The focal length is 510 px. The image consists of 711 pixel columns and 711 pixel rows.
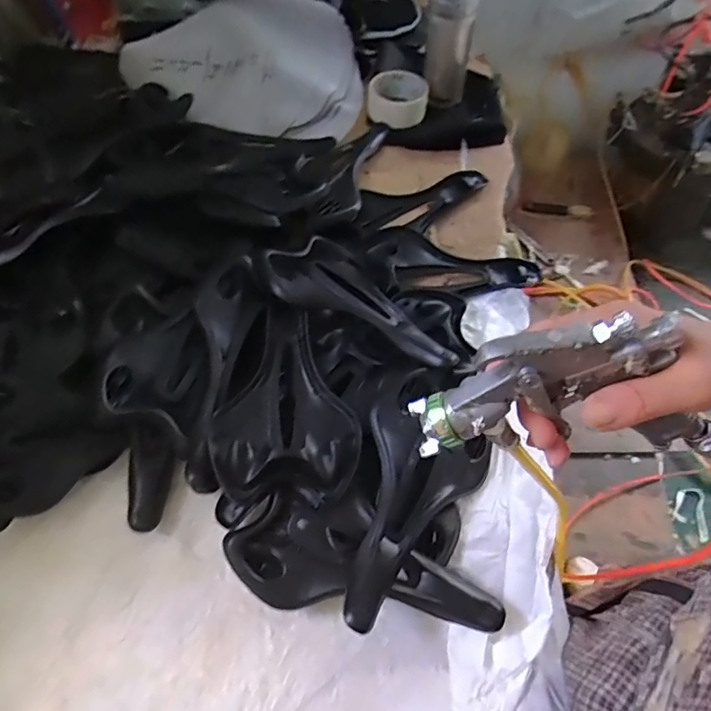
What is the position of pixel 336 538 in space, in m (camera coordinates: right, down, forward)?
(-0.019, 0.179, 0.500)

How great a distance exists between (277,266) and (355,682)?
1.428 ft

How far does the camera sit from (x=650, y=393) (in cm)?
24.7

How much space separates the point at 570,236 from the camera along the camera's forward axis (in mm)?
1686

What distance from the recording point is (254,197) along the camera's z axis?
2.103 ft

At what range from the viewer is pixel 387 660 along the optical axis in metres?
0.49

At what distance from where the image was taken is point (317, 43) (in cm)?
85.0

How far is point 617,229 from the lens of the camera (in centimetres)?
161.8

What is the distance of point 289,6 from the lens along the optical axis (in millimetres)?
844

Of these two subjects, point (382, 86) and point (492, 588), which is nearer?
point (492, 588)

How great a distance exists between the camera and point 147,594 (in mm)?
517

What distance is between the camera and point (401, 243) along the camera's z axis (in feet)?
2.17

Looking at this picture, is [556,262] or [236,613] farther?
[556,262]

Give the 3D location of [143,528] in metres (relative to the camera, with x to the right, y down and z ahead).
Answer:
(-0.217, 0.177, 0.527)

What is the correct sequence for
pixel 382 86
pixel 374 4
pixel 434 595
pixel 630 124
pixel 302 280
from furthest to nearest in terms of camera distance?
pixel 630 124 → pixel 374 4 → pixel 382 86 → pixel 302 280 → pixel 434 595

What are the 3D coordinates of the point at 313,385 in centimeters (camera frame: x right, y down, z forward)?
(-4.5, 3.3, 55.4)

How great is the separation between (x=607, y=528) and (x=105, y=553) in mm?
1135

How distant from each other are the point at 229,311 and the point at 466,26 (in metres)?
0.54

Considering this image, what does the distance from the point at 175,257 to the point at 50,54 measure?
630 mm

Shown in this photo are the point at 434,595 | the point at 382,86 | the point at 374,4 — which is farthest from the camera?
the point at 374,4

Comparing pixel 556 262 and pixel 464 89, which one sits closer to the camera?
pixel 464 89

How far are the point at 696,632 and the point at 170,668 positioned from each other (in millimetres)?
444

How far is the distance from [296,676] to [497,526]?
247 millimetres
